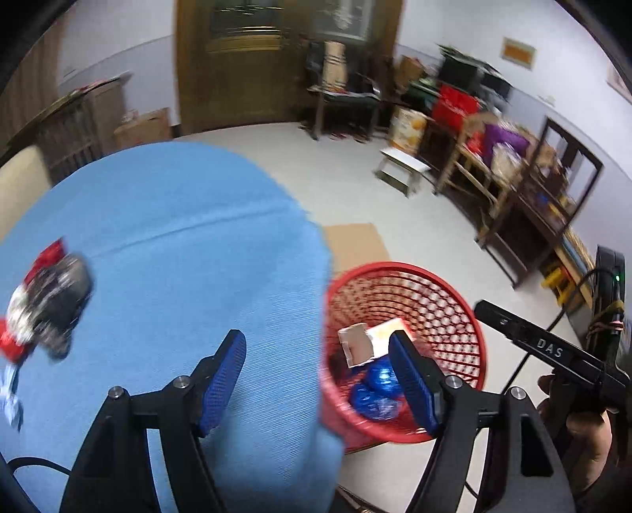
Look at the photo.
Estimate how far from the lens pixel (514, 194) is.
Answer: 97.7 centimetres
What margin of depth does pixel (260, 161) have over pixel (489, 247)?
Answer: 32.5 centimetres
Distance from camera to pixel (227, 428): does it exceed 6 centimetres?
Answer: yes
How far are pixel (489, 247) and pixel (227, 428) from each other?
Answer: 168.6 centimetres
